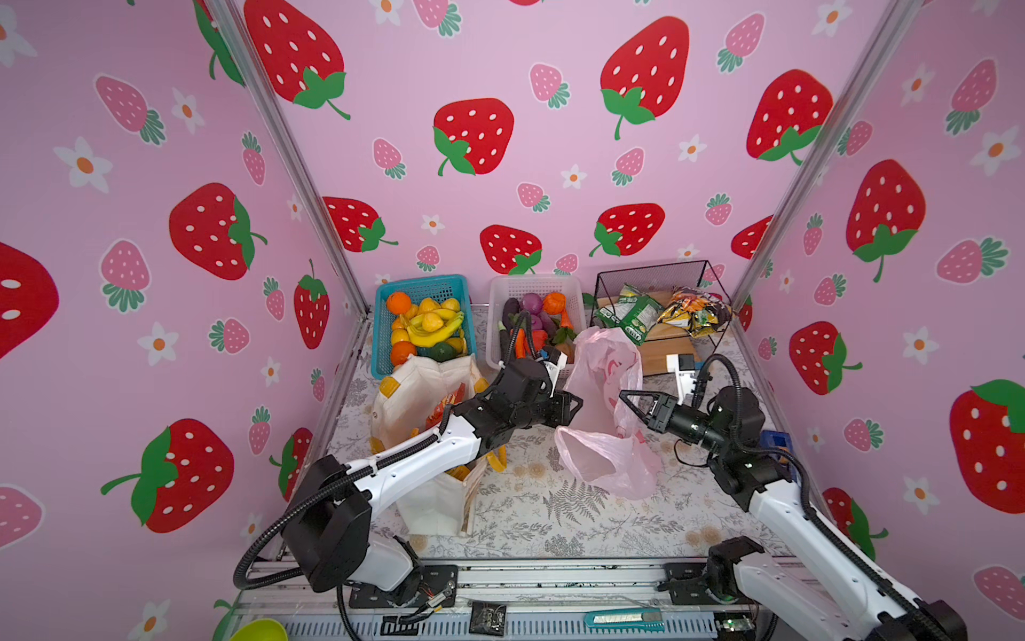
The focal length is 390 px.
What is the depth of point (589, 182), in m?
0.972
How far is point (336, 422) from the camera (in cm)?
99.7
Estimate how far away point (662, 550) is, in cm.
80.0
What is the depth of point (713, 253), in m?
1.144
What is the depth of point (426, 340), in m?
1.082
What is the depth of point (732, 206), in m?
1.028
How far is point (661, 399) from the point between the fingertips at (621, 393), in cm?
7.9
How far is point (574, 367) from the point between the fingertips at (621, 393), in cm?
10.1
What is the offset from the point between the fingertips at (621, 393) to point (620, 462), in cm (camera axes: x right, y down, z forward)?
-2.5, 9.9, -10.2
